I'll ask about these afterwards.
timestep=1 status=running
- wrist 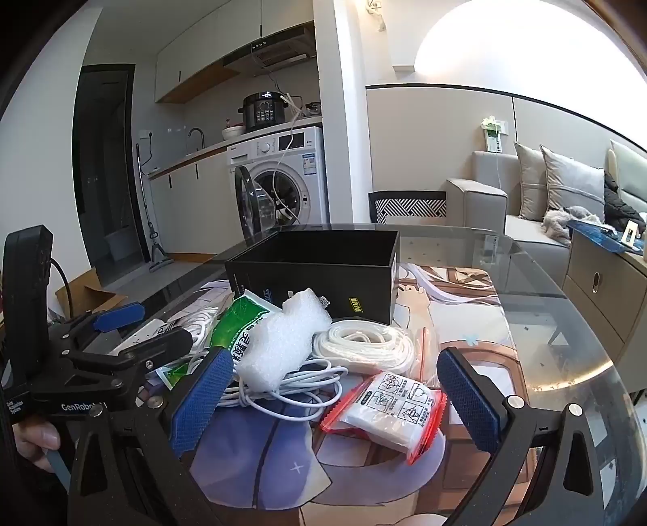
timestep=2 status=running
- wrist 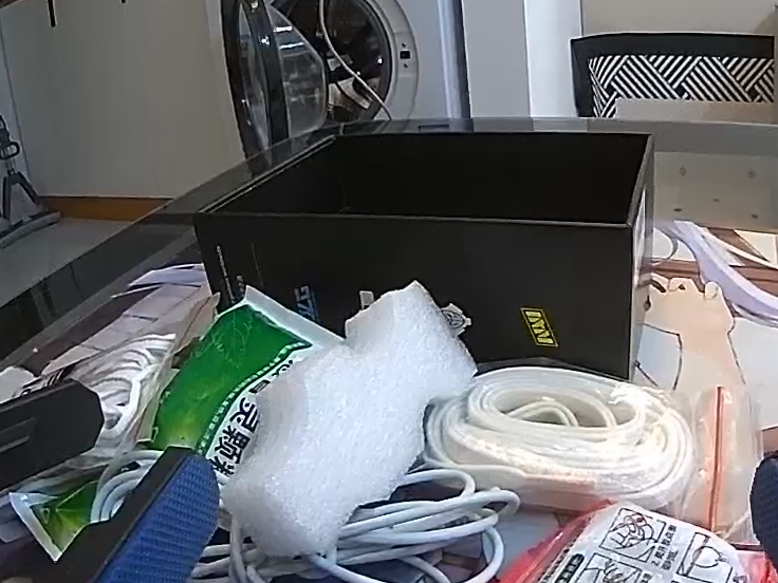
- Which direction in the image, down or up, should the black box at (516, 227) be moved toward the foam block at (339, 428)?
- down
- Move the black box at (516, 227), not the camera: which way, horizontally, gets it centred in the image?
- left
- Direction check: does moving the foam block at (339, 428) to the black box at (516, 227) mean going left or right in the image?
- right
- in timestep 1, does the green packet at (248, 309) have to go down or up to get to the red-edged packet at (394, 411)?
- down
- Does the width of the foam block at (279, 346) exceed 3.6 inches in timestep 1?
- no
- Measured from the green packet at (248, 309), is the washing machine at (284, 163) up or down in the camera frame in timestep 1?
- up
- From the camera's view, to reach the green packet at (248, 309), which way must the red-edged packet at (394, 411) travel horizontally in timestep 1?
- left
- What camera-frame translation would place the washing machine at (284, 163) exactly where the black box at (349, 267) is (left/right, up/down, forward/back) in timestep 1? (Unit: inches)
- right 11.2 inches, down 23.8 inches, back 38.3 inches
